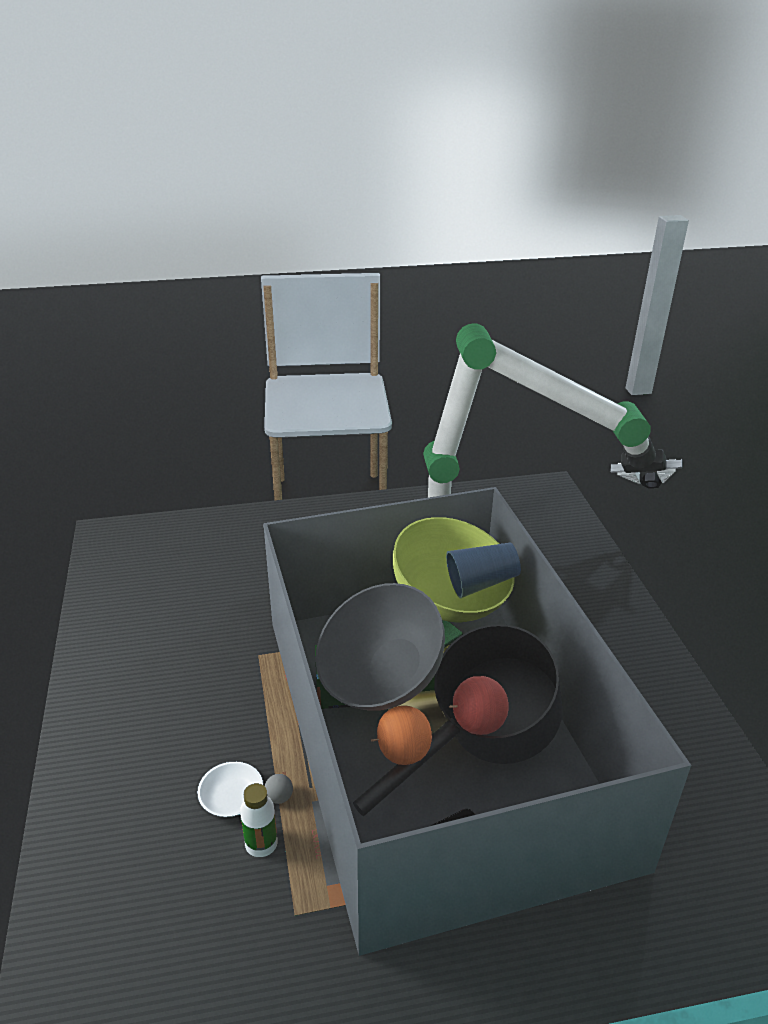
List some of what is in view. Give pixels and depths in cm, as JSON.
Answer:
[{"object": "ball", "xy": [279, 788], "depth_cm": 117.1}]

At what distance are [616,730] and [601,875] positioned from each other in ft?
0.602

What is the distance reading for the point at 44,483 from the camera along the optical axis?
11.286 ft

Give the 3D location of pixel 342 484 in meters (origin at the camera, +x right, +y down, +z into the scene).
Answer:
(-0.168, -0.112, 3.455)

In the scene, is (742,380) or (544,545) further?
(742,380)

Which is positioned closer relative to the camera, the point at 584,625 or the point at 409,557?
the point at 584,625

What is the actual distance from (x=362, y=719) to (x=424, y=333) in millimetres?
3616

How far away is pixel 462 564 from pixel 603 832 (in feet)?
1.415

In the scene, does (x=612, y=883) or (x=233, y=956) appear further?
(x=612, y=883)

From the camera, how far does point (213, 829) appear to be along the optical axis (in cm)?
116.1

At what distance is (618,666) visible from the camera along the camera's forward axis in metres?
1.114

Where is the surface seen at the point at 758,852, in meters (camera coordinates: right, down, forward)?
(0.502, 0.456, 1.140)

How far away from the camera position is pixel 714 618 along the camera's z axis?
9.269 ft

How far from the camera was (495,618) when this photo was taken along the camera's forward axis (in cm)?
150.5

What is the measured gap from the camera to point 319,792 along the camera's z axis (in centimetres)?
116.9

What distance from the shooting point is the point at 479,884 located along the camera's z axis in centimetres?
100.7

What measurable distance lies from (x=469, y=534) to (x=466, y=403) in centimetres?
24.0

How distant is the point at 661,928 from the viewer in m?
1.054
